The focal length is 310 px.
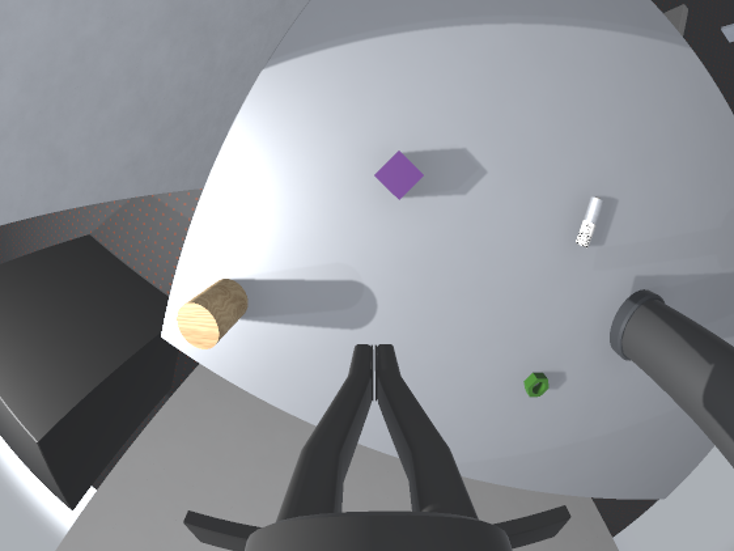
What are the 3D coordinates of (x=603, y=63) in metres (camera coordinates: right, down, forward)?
(0.240, -0.217, 0.202)

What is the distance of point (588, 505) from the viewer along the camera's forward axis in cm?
68.1

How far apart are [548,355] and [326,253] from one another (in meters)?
0.263

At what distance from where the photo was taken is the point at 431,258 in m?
0.276

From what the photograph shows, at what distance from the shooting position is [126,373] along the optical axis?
2.819 ft

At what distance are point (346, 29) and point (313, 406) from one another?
0.386 meters

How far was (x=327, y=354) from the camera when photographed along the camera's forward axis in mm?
311

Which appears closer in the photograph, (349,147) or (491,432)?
(349,147)

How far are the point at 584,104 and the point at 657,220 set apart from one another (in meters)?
0.165

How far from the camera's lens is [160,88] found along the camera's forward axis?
46.0 cm

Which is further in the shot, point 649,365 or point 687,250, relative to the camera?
point 687,250

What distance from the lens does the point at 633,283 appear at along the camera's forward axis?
271 millimetres

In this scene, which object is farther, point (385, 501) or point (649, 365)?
point (385, 501)

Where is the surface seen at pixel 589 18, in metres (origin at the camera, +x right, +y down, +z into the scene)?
(0.228, -0.267, 0.187)

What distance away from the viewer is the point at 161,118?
20.60 inches

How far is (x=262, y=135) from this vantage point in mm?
250

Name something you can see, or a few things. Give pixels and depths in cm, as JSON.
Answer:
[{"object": "cylinder", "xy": [212, 313], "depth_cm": 23.5}, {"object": "cube", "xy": [399, 174], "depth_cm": 22.9}, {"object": "battery", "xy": [589, 221], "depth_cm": 24.4}, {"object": "nut", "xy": [538, 388], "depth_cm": 30.9}]

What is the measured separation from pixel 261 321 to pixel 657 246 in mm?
458
